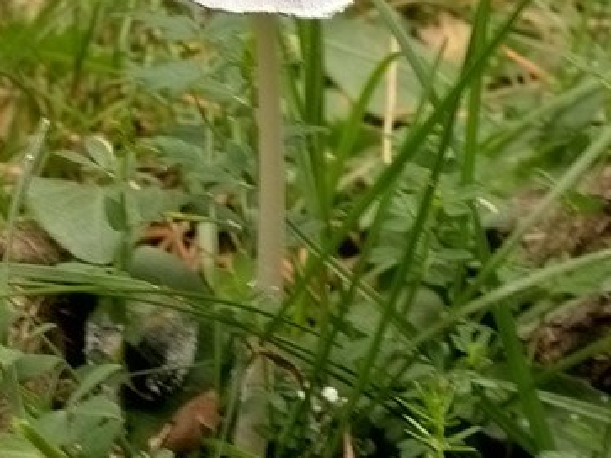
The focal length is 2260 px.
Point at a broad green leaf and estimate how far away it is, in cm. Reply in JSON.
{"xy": [74, 218], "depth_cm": 42.0}
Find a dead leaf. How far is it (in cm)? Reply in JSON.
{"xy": [191, 425], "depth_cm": 41.0}
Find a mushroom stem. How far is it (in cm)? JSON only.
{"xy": [265, 241], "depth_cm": 40.0}
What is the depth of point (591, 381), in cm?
44.5
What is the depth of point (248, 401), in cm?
40.3
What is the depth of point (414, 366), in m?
0.411
